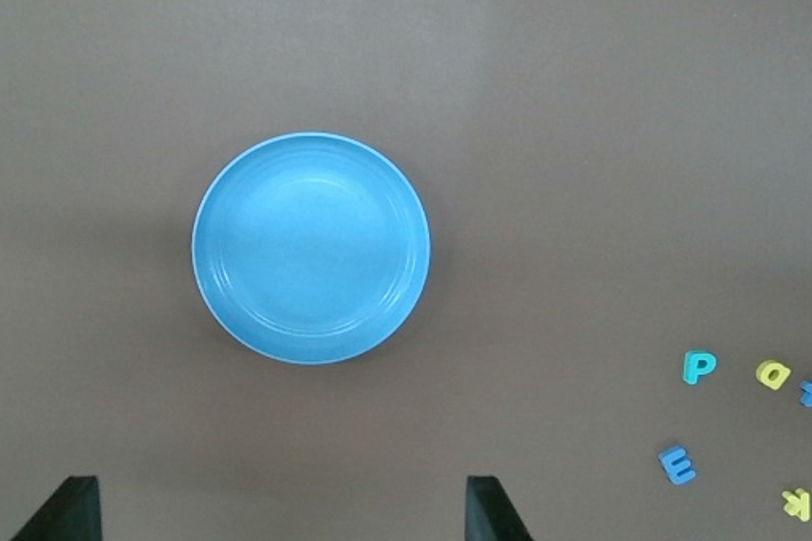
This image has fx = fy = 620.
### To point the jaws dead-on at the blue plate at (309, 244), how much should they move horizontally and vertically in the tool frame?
0.2 cm left, then 3.9 cm up

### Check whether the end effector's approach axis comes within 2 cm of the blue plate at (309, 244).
No

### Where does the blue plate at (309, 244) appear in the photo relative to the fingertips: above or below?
Above

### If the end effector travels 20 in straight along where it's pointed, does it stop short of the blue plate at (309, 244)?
No

